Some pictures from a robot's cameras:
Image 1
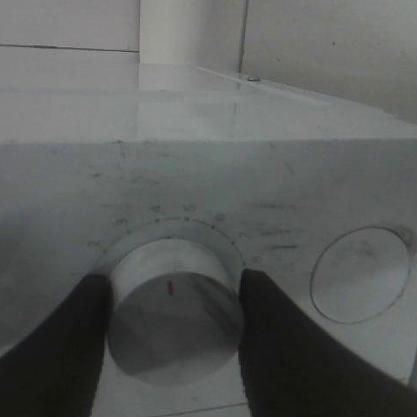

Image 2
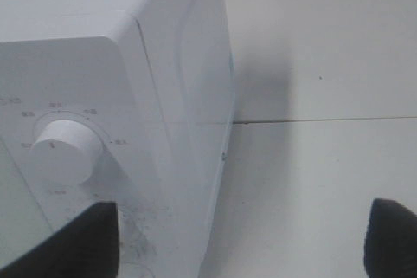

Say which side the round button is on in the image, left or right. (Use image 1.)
right

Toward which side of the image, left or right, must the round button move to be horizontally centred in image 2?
right

